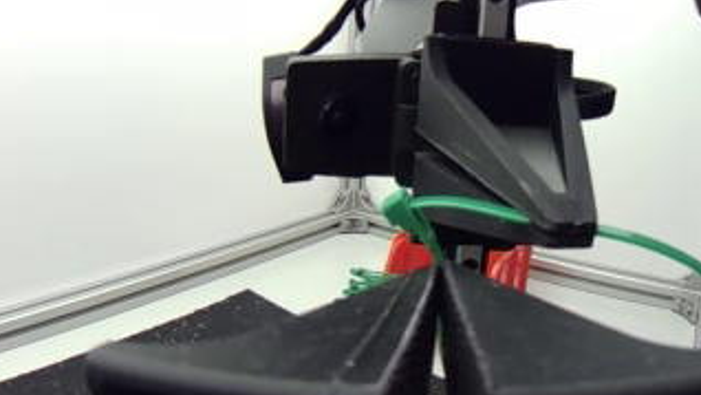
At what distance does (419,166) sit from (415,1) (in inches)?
3.96

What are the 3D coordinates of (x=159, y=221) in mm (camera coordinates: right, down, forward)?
(-292, 42, 726)

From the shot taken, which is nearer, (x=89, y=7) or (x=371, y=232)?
(x=89, y=7)

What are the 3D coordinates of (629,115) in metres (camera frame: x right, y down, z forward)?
(0.435, -0.123, 0.690)

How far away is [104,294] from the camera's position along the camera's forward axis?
618 millimetres

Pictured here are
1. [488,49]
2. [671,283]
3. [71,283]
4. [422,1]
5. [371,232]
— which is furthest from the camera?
[371,232]

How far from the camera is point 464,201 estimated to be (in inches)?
4.69

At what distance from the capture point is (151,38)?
2.093ft

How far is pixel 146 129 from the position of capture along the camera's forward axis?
0.67 meters

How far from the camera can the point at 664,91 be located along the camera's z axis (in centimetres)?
64.5

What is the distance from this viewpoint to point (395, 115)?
183mm

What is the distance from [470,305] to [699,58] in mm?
759

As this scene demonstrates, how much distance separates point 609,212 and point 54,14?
866mm

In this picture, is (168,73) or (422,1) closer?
(422,1)

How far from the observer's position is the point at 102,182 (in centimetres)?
63.6

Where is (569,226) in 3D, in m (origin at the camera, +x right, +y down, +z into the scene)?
(0.041, 0.006, 0.087)

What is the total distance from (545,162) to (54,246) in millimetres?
659

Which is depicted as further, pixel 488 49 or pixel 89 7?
pixel 89 7

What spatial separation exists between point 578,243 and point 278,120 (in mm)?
181

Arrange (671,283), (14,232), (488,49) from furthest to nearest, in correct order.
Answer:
(671,283) → (14,232) → (488,49)

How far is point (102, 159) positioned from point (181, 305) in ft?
0.75

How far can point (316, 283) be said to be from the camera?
2.574 feet

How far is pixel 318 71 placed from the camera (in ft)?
0.60
